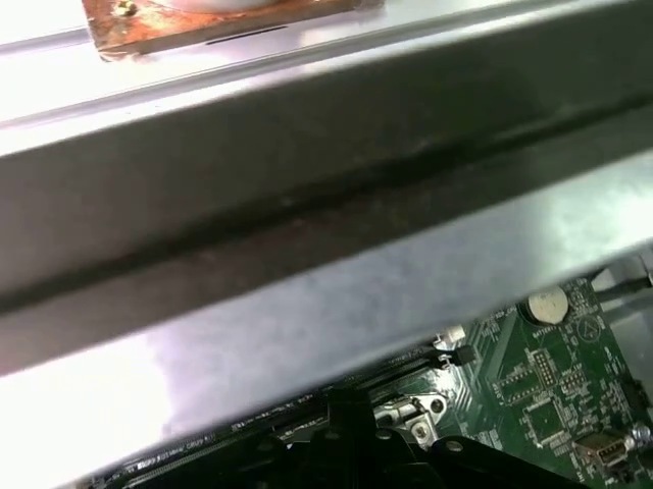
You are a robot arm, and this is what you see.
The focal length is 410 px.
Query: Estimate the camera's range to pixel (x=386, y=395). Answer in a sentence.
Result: From the viewpoint of this photo, pixel (x=386, y=395) is 16.9 centimeters away.
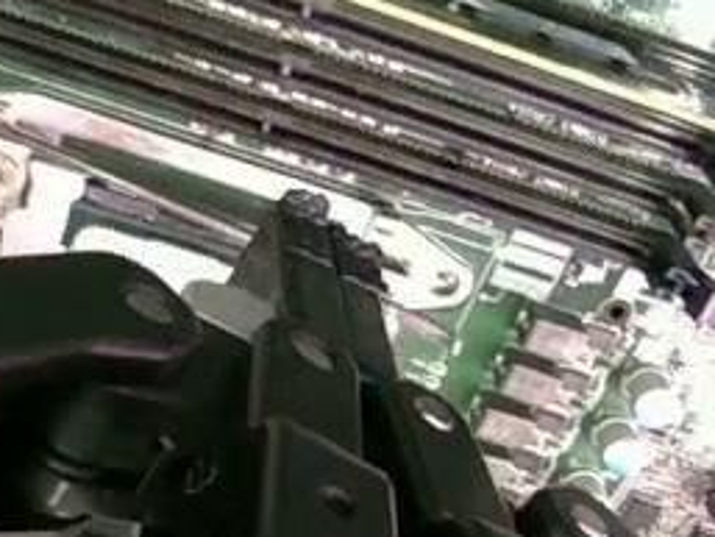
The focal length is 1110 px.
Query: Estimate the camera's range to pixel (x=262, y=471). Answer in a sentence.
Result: From the viewpoint of this photo, pixel (x=262, y=471) is 9.0 centimeters away.
